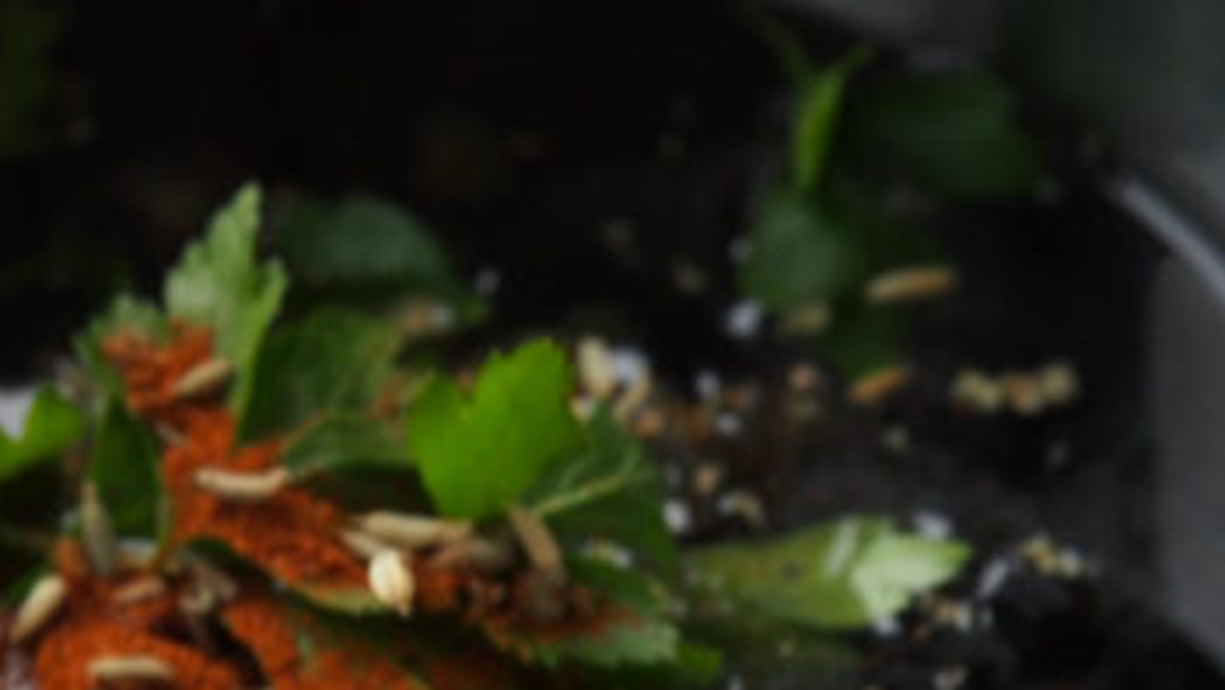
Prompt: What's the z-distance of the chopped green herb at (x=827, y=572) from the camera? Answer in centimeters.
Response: 25.2 centimeters

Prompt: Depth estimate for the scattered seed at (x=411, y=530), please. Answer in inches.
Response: 9.5 inches

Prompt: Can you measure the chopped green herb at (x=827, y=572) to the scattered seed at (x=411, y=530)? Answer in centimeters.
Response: 2.8 centimeters

